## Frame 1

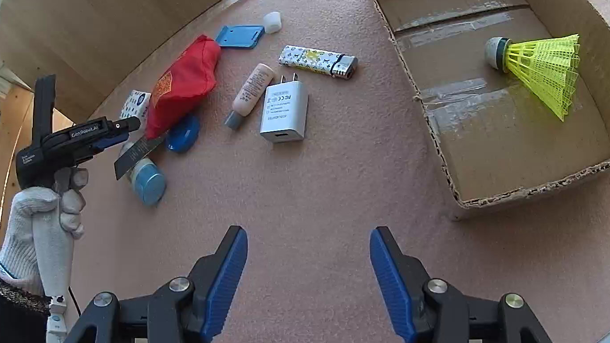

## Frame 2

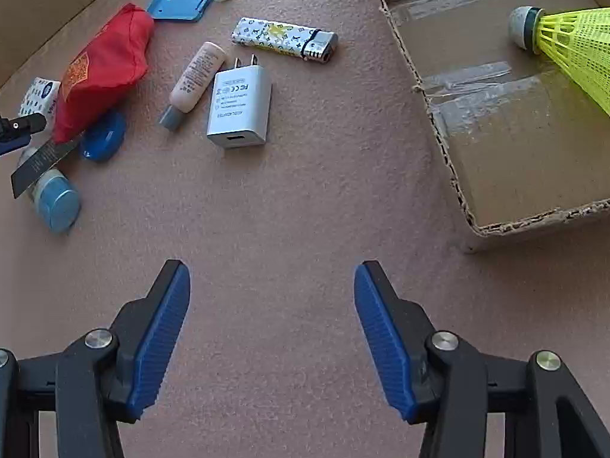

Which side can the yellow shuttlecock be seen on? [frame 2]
right
